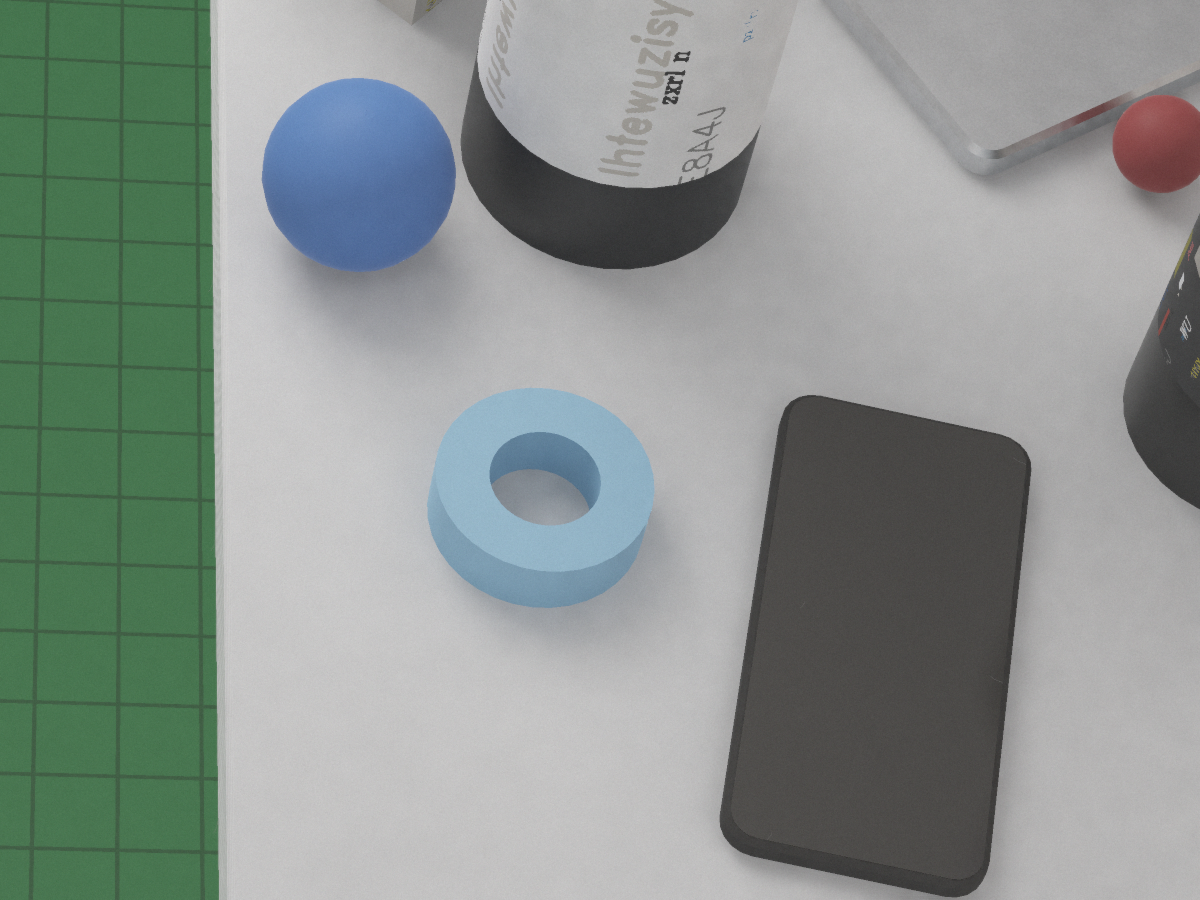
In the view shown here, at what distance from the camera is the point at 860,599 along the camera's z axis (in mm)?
1191

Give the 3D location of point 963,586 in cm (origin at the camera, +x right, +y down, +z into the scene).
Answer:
(10.4, 3.9, 119.9)

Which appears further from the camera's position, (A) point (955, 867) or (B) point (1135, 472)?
(B) point (1135, 472)

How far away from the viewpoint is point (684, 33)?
1166 mm

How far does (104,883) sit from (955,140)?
34.78 inches

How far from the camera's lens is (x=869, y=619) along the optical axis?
1188 mm

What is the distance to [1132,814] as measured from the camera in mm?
1174

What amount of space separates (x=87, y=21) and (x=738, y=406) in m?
1.19

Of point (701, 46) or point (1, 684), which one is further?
point (1, 684)

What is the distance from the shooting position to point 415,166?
1202mm

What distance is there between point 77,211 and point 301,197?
1091mm

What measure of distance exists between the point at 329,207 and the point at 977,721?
0.24 metres

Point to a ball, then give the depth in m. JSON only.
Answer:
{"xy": [358, 174], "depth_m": 1.196}

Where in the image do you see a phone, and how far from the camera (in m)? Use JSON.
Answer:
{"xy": [879, 648], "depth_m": 1.183}

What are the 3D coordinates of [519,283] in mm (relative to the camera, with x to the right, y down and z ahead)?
(-24, -50, 1247)

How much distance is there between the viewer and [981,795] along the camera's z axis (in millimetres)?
1160

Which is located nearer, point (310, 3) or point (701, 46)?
point (701, 46)

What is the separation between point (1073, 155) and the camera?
1309 mm

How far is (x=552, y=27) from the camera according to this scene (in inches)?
46.48
